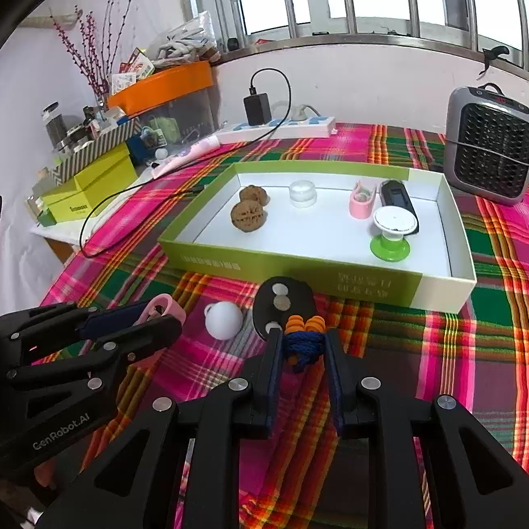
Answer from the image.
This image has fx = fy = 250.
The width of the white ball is 0.025m.
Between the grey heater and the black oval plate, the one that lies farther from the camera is the grey heater.
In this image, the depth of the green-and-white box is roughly 0.157m.
